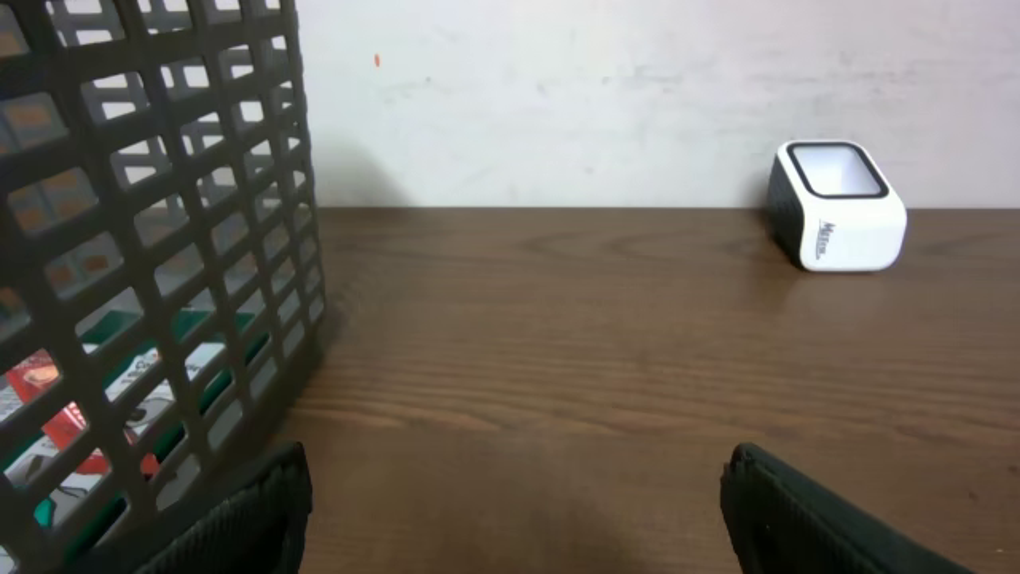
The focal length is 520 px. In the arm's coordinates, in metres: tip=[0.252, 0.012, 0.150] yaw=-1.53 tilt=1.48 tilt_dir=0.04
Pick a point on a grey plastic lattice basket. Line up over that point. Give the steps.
Grey plastic lattice basket: at (164, 297)
Going straight down, the gripper lands: below the image
Gap right in the image ≈ -0.139 m
Gap up in the image ≈ 0.109 m
Image right, in the arm's axes = (cos(yaw), sin(yaw)) = (cos(-1.53), sin(-1.53)) = (0.041, -0.999)
Image up, in the arm's axes = (-sin(yaw), cos(yaw)) = (0.999, 0.041)
Move = gap right * image right + gap up * image up = -0.139 * (0.041, -0.999) + 0.109 * (0.999, 0.041) = (0.103, 0.143) m
Target = tip + move = (0.252, 0.012) + (0.103, 0.143) = (0.355, 0.155) m
Distance to move = sqrt(0.103^2 + 0.143^2) = 0.176 m
Lined up before the move (within 0.02 m)? 0.176 >= 0.02, so no
